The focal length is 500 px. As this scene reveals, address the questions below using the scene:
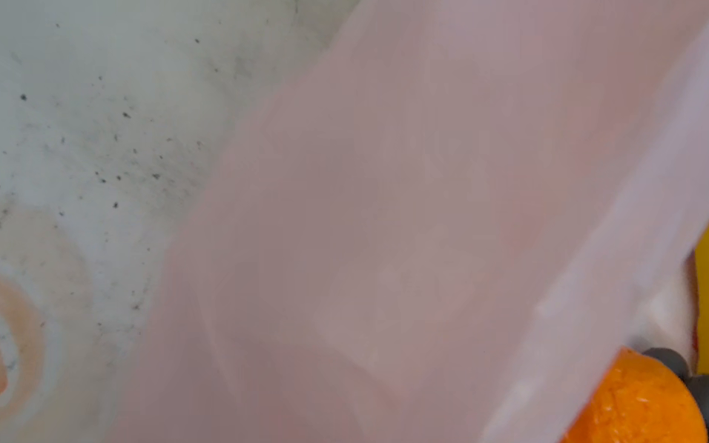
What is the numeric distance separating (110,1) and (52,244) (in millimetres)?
68

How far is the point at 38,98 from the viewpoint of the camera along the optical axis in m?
0.135

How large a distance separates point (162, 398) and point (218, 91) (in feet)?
0.278

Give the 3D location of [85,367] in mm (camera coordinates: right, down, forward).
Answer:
(-67, 34, 122)

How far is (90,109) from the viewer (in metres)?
0.140

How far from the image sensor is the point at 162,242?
13.8 centimetres

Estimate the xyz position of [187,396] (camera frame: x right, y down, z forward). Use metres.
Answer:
(-0.044, 0.044, 0.129)

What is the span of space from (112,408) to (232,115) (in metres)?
0.084

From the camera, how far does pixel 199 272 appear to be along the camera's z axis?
5.46 inches

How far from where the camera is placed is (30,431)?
11.4 centimetres

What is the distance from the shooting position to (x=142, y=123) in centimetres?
14.4

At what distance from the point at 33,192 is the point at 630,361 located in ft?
0.557

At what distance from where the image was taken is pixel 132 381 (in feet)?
0.411

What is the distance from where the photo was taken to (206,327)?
135 millimetres

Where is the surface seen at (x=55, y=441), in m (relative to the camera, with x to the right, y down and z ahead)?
(-0.071, 0.049, 0.115)

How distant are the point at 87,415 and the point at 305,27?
0.128 m

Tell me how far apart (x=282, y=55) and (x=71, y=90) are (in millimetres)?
62

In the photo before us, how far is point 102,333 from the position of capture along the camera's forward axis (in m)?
0.126
